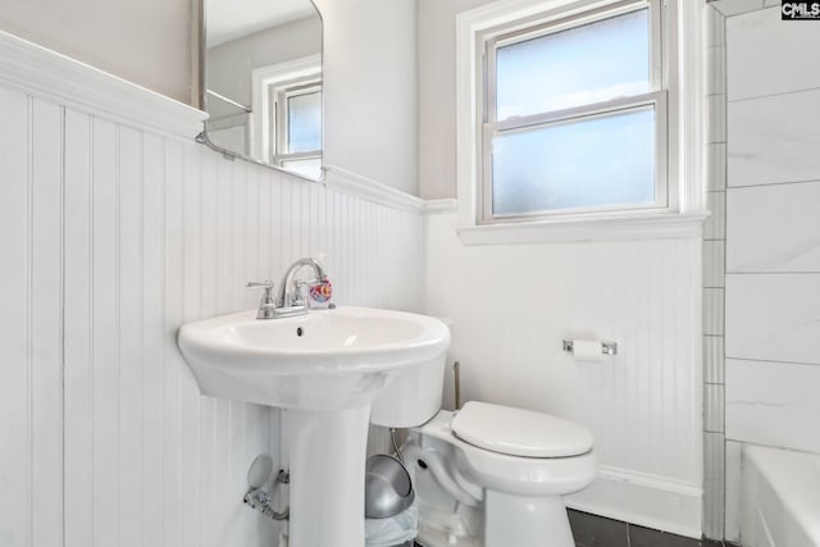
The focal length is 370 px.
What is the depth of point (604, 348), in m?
1.37
